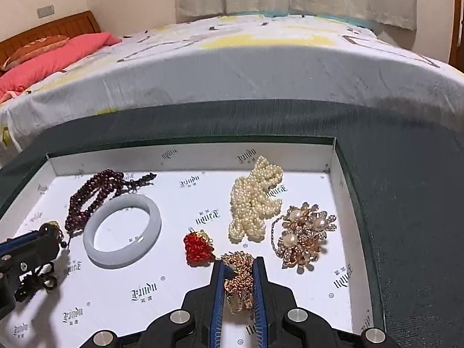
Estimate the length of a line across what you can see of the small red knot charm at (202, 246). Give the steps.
Physical span ≈ 1.9 cm
Edges: (184, 249), (213, 245)
Span in pixels = sqrt((213 - 184)^2 + (249 - 245)^2) = 29 px
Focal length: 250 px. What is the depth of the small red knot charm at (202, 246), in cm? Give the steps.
Depth = focal length * physical span / span in pixels = 250 * 1.9 / 29 = 16.4 cm
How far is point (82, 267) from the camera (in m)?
0.166
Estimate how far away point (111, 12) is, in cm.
144.8
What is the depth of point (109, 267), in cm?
16.4
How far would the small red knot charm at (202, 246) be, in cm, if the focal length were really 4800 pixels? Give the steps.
Depth = focal length * physical span / span in pixels = 4800 * 1.9 / 29 = 314.5 cm
